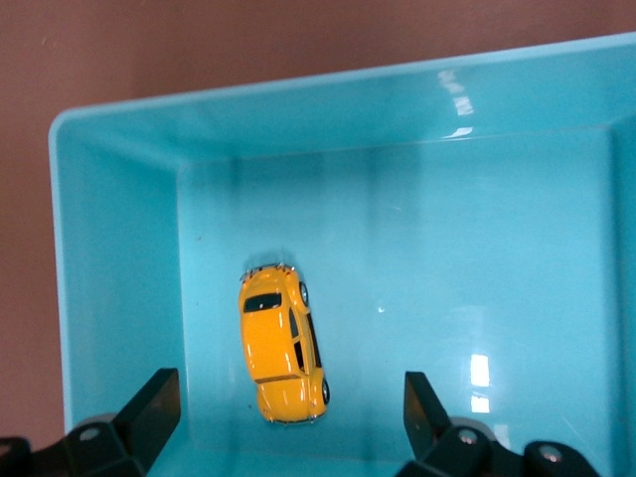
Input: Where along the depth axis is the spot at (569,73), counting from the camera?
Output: 15.7 centimetres
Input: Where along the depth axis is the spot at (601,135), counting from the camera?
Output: 22.3 centimetres
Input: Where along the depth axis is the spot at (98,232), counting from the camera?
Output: 21.5 centimetres
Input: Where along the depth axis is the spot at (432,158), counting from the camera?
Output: 24.4 centimetres
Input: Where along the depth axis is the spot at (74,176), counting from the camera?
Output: 20.0 centimetres
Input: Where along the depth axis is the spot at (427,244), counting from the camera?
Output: 24.5 centimetres
